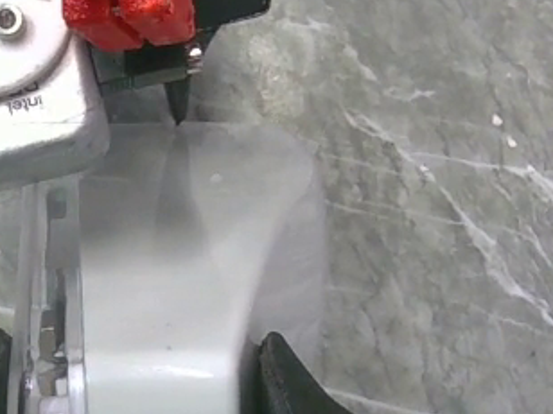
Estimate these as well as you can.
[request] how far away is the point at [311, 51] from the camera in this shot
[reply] roughly 334 mm
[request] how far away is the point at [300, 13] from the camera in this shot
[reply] roughly 335 mm
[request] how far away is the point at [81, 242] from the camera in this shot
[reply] roughly 149 mm
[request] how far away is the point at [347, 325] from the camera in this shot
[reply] roughly 326 mm
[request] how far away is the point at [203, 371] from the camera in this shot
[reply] roughly 130 mm
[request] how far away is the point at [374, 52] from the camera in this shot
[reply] roughly 336 mm
